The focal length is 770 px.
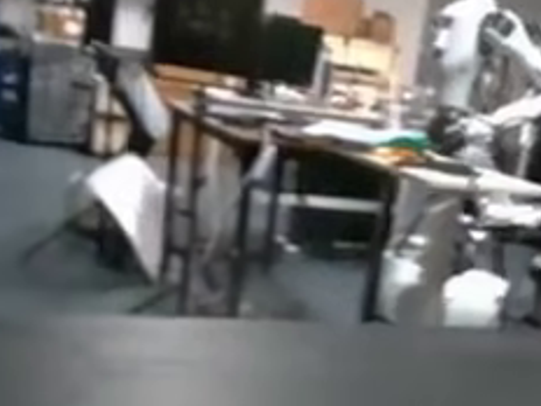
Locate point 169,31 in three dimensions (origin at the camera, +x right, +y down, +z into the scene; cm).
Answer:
(-28.4, -48.1, 227.4)

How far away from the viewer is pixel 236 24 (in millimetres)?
2214

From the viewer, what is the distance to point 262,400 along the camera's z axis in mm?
512

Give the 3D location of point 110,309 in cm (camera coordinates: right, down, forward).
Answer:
(-60.0, 40.6, 291.5)

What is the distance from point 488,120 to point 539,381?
2.142 m

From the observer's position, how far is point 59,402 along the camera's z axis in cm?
47.4

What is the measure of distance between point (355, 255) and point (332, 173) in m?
0.453

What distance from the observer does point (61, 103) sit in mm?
6126

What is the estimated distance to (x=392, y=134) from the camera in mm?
2082

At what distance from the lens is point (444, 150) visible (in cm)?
275.1

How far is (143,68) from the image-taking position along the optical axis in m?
3.792

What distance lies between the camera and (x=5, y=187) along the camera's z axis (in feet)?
15.274

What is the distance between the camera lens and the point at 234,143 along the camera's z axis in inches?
91.23

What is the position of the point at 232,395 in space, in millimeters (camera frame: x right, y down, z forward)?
(-26, 130, 510)

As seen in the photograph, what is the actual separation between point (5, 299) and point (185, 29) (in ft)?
4.256

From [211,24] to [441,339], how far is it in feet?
5.619
